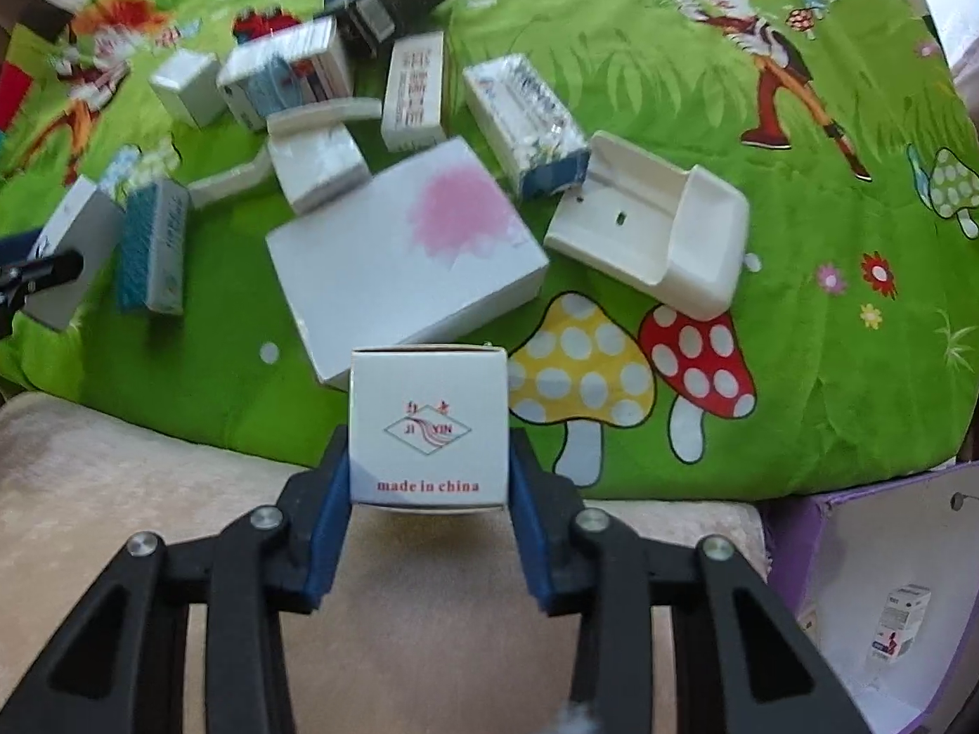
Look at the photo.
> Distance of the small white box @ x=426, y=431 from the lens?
0.105 meters
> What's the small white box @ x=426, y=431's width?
0.040 meters
